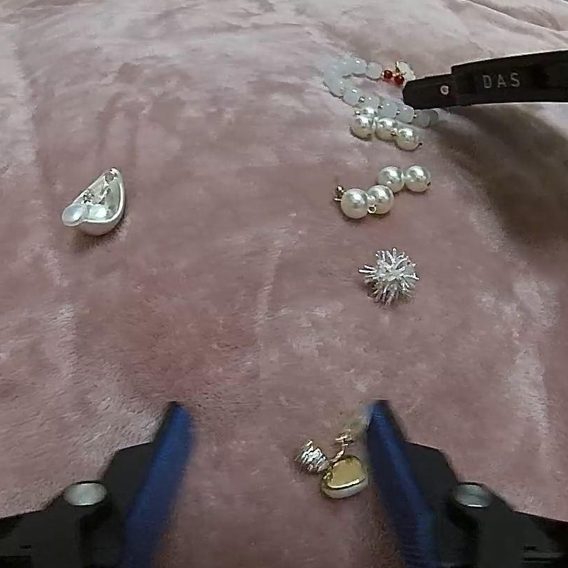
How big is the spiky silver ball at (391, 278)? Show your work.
True span ≈ 1.7 cm
Opposite edges: (375, 261), (409, 297)
Span in the image = √((409 - 375)² + (297 - 261)²) = 50 px
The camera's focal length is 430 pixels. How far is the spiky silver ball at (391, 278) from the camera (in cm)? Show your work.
Depth = focal length · true span / span in the image = 430 · 1.7 / 50 = 14.6 cm
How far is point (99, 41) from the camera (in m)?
0.226
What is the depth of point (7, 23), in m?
0.252
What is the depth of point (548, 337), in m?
0.144
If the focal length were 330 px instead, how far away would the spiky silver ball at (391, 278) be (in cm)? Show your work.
Depth = focal length · true span / span in the image = 330 · 1.7 / 50 = 11.2 cm
